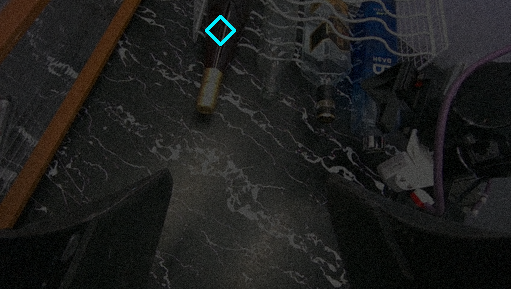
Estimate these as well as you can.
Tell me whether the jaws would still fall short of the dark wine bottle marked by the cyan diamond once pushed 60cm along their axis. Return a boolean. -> False
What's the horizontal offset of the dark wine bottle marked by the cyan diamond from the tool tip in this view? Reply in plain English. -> 4.4cm to the left to line up with the dark wine bottle marked by the cyan diamond.
